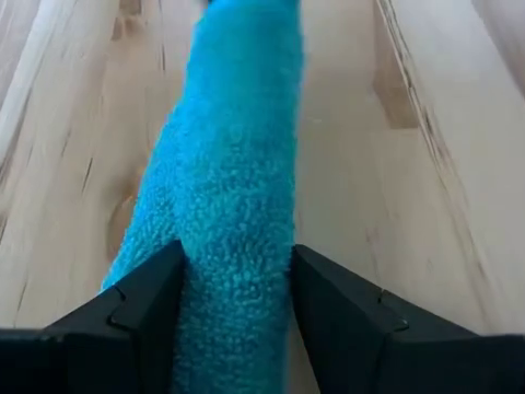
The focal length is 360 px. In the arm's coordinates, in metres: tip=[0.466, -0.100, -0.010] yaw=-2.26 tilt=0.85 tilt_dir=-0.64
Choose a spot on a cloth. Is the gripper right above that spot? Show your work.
Cloth: pixel (230, 208)
Where the gripper would land: (243, 261)
Offset right in the image ~ -0.003 m
Offset up in the image ~ 0.012 m
Image right, in the arm's axes = (cos(yaw), sin(yaw)) = (cos(-2.26), sin(-2.26)) = (-0.636, -0.772)
Image up, in the arm's axes = (-sin(yaw), cos(yaw)) = (0.772, -0.636)
Move = offset right * image right + offset up * image up = -0.003 * (-0.636, -0.772) + 0.012 * (0.772, -0.636) = (0.011, -0.005) m
Target = tip + move = (0.466, -0.100) + (0.011, -0.005) = (0.477, -0.105) m
Length of the move = sqrt(0.011**2 + (-0.005)**2) = 0.012 m
Lined up (within 0.02 m)? 0.012 < 0.02, so yes
